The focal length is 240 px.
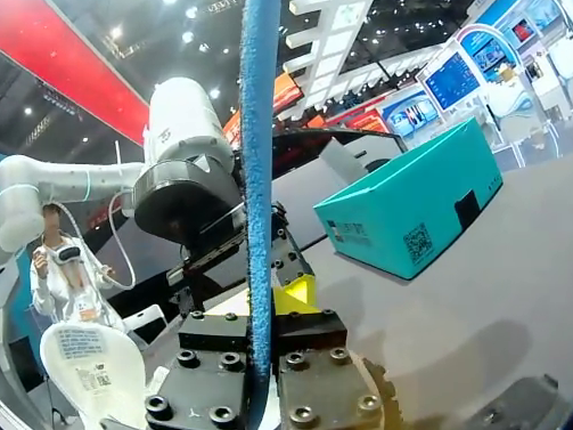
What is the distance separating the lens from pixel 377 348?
0.210m

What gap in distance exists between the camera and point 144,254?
2324 millimetres

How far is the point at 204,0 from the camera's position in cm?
344.4

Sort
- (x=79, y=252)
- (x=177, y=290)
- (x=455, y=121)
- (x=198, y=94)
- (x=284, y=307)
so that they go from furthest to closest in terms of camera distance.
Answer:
(x=455, y=121)
(x=79, y=252)
(x=198, y=94)
(x=177, y=290)
(x=284, y=307)

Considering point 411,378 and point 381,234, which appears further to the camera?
point 381,234

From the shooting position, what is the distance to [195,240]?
0.695 feet

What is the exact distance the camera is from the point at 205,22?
392.8cm

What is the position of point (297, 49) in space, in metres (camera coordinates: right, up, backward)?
(0.425, 4.560, -5.591)

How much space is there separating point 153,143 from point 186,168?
131mm

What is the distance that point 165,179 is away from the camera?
6.14 inches

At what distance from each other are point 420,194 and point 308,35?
268.27 inches

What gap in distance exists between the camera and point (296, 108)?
22.342 ft

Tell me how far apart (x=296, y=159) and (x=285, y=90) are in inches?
188.47

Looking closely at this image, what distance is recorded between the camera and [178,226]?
0.614 ft

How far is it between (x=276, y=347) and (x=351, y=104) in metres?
7.914

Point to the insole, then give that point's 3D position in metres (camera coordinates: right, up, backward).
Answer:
(260, 167), at (-0.007, 0.013, -0.063)

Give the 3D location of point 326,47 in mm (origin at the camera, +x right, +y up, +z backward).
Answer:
(1274, 4774, -5700)

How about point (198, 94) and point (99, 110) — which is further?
point (99, 110)
